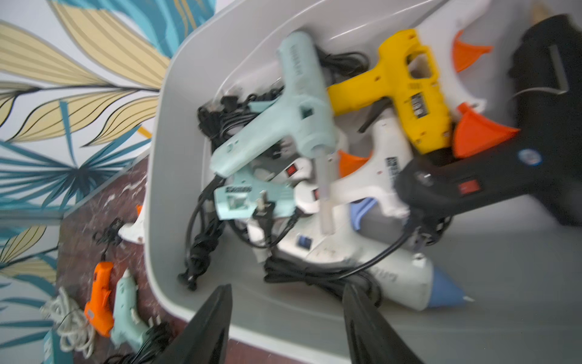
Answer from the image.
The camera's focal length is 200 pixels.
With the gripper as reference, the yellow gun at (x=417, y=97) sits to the right.
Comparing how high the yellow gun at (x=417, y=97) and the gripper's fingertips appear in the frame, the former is higher.
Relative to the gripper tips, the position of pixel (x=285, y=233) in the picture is higher.
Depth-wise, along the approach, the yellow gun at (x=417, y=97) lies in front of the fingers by 0.128 meters.
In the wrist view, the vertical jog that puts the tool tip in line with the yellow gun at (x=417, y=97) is 0.067 meters up.
